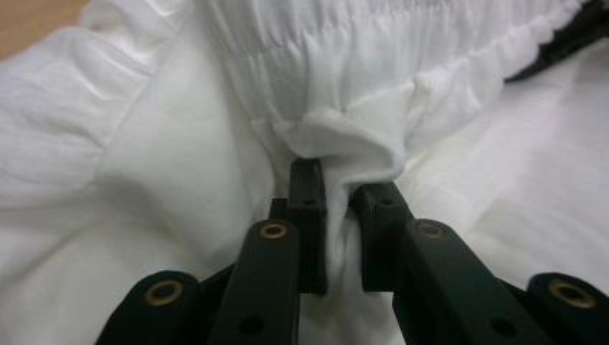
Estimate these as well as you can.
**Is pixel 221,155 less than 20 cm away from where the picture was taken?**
Yep.

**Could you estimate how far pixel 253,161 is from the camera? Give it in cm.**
About 10.9 cm from the camera.

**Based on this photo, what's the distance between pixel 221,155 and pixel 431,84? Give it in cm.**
approx 7.7 cm

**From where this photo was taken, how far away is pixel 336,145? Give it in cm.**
Roughly 9.2 cm from the viewpoint.

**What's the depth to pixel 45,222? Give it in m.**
Approximately 0.102 m.

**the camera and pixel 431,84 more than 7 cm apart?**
Yep.

